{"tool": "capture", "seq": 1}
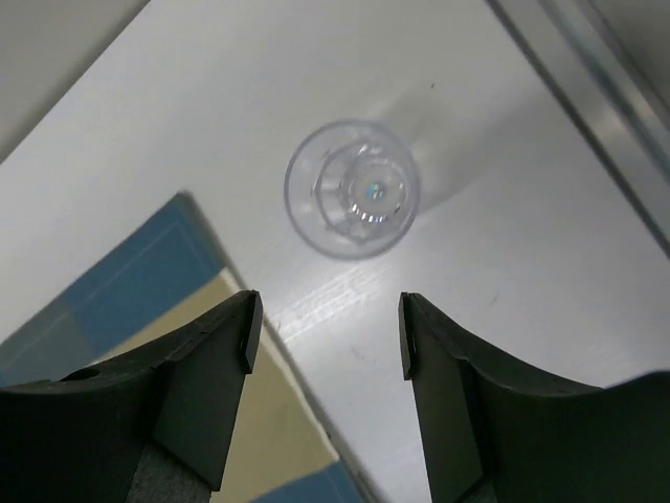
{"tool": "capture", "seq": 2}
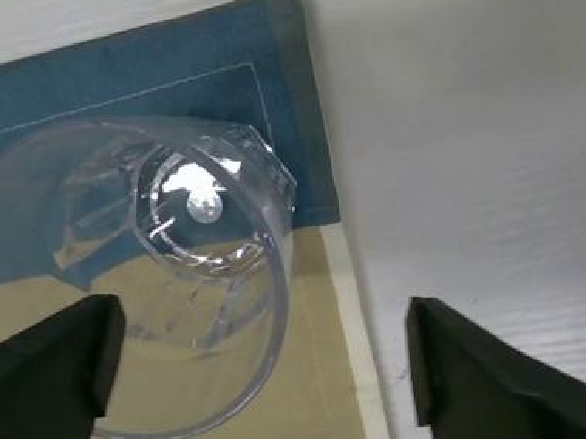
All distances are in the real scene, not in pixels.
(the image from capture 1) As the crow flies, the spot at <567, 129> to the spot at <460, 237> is 10.7 cm.
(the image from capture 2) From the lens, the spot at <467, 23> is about 20.0 cm away.
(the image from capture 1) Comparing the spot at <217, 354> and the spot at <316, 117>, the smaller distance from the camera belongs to the spot at <217, 354>.
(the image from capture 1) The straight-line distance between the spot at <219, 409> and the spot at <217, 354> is 1.5 cm.
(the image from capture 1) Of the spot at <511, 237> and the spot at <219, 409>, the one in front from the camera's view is the spot at <219, 409>.
